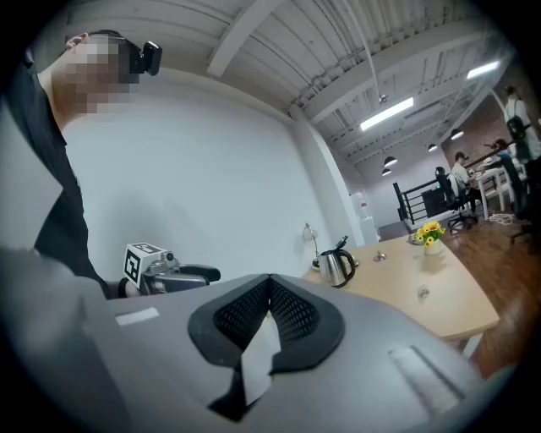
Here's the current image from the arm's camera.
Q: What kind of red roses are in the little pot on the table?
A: The flowers in the pot are yellow and look like sunflowers, not red roses.
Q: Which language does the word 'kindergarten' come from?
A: German
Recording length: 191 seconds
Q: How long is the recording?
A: The recording is 191 seconds long.
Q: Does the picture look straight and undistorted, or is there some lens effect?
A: It has a strong fisheye distortion, with curved lines and dark, rounded corners.
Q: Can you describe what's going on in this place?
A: This is a wide view of an open, office-like room with a pale ceiling, where a person with a blurred face and a head-mounted device stands at the left holding a gadget with black-and-white markers. A light wooden table holds a metal kettle and a small pot of flowers. In the background at the right, other people are near desks and chairs.
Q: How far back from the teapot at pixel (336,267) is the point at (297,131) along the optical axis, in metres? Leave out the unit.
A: 1.08
